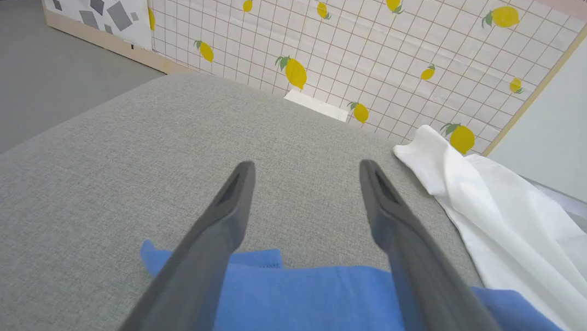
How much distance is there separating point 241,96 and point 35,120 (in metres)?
0.75

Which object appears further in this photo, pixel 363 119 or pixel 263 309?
pixel 363 119

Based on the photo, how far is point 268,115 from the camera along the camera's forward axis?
0.38 metres

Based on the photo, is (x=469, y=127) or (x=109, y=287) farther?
(x=469, y=127)

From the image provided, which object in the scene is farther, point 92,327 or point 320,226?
point 320,226

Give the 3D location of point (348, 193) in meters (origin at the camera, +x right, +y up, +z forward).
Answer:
(0.059, -0.030, 0.291)

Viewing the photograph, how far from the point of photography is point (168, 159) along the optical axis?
10.86 inches

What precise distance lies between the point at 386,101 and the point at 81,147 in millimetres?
818

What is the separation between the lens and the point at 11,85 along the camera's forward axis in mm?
828

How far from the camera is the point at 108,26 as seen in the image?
1.02 meters

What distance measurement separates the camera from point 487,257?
0.27 metres

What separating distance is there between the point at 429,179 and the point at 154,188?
297 mm

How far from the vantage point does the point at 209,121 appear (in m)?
0.34

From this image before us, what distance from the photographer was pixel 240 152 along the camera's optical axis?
30.5 centimetres

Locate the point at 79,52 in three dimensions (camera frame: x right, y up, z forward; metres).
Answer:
(-0.882, 0.462, 1.056)

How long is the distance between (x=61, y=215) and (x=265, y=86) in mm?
830

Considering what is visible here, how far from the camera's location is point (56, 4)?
1039 millimetres
